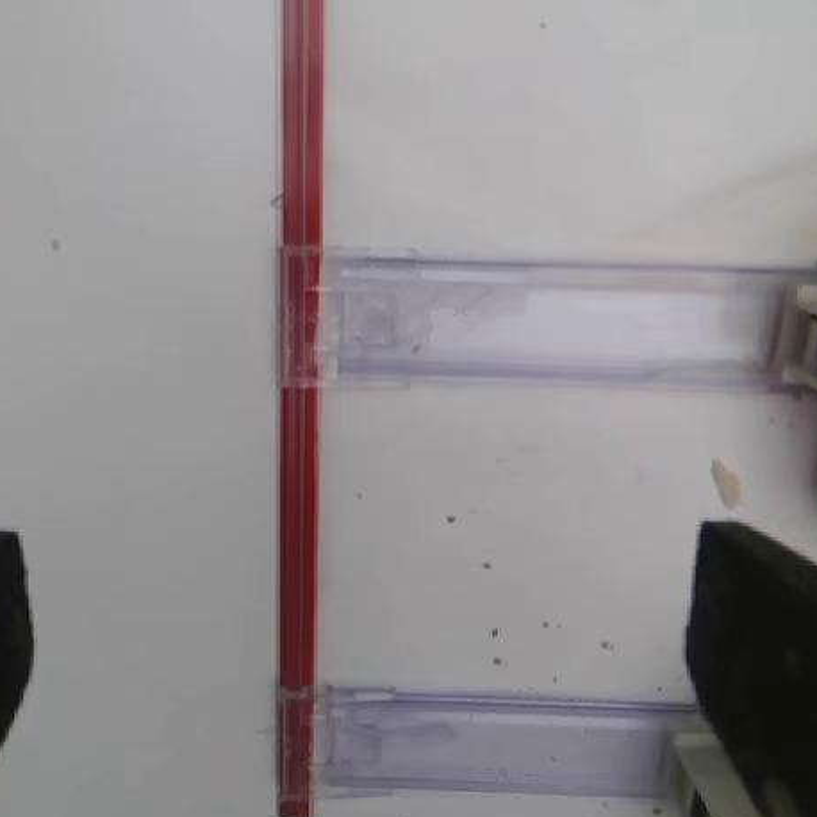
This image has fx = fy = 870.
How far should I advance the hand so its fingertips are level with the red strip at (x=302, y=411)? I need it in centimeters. approx. 12.5 centimeters
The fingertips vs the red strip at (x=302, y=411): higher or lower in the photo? lower
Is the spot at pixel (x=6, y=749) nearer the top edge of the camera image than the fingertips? no
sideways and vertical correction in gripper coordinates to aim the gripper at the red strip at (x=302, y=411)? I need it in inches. left by 0.6 inches, then down by 1.0 inches
